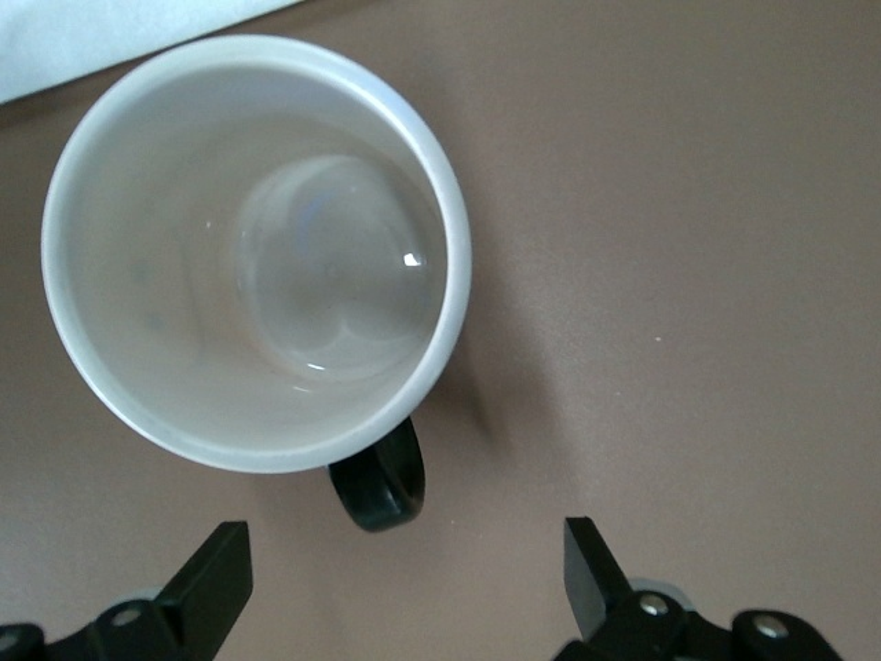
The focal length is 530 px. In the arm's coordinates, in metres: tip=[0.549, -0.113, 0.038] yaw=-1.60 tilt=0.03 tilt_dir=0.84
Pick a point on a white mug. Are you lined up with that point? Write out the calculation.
White mug: at (255, 248)
Going straight down, the gripper lands at: (417, 475)
Error right in the image ≈ -0.060 m
Error up in the image ≈ 0.088 m
Image right, in the arm's axes = (cos(yaw), sin(yaw)) = (cos(-1.60), sin(-1.60)) = (-0.029, -1.000)
Image up, in the arm's axes = (-sin(yaw), cos(yaw)) = (1.000, -0.029)
Move = error right × image right + error up × image up = -0.060 × (-0.029, -1.000) + 0.088 × (1.000, -0.029) = (0.090, 0.057) m
Target = tip + move = (0.549, -0.113) + (0.090, 0.057) = (0.639, -0.056) m
Distance to move = √(0.090² + 0.057²) = 0.107 m
Lined up (within 0.02 m)? 0.107 ≥ 0.02, so no
